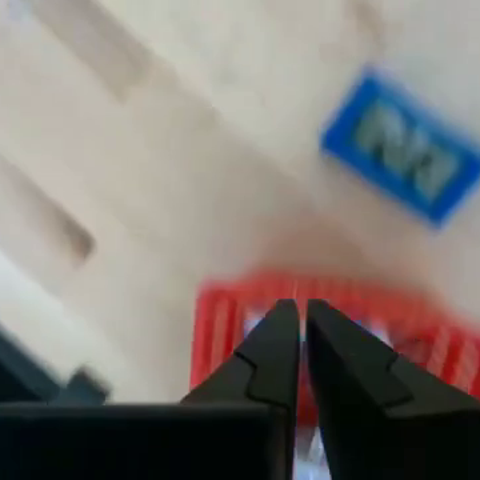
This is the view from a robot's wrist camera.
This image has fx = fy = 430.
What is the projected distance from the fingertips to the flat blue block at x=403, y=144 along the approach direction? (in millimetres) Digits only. 83
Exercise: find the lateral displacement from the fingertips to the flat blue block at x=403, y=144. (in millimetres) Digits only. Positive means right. 49
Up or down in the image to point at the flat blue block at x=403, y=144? up
